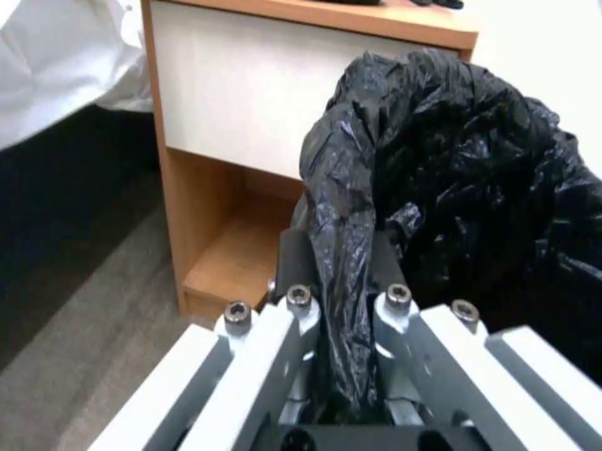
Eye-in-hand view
(1) How far back from the lens is pixel (392,336)?
A. 18.8 cm B. 9.0 cm
Solution: B
(2) So how far away from us is pixel (401,174) in this picture?
A. 16.4 cm B. 28.1 cm
Solution: A
(3) Could you check if pixel (451,394) is closer to the camera than 5 cm?
A. No B. Yes
Solution: A
